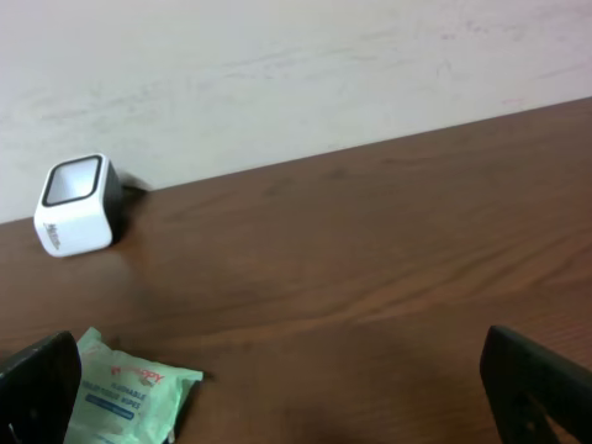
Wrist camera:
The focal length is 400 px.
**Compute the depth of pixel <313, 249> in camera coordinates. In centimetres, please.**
41.6 cm

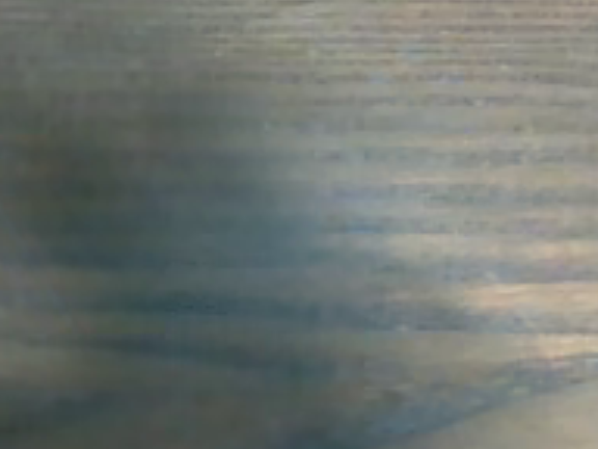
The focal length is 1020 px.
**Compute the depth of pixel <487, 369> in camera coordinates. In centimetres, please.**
19.5 cm

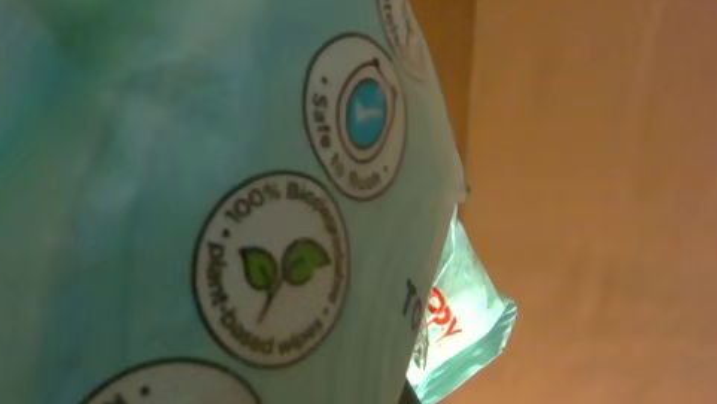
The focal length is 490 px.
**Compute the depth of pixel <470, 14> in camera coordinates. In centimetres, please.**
53.9 cm

